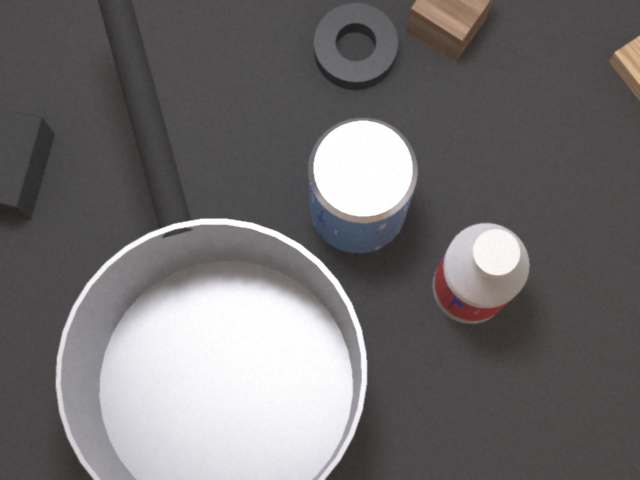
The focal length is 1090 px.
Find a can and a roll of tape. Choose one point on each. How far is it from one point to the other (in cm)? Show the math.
Can: at (361, 184), depth ≈ 73.4 cm
Roll of tape: at (355, 23), depth ≈ 85.7 cm
Difference in the image plane ≈ 13.3 cm
Depth difference = 85.7 − 73.4 = 12.3 cm
Distance = √(difference in the image plane² + depth difference²) = √(13.3² + 12.3²) = 18.1 cm
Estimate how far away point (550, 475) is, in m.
0.80
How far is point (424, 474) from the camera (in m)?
0.80
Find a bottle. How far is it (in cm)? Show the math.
Pixel: (480, 273)
Opposite edges: (450, 244), (507, 301)
Size in the image = √((507 − 450)² + (301 − 244)²) = 81 px
Real size ≈ 5.4 cm
Depth = focal length × real size / size in the image = 1090 × 5.4 / 81 = 72.7 cm
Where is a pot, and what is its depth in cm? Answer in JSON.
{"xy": [204, 335], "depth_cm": 81.9}
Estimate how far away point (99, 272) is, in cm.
71.7
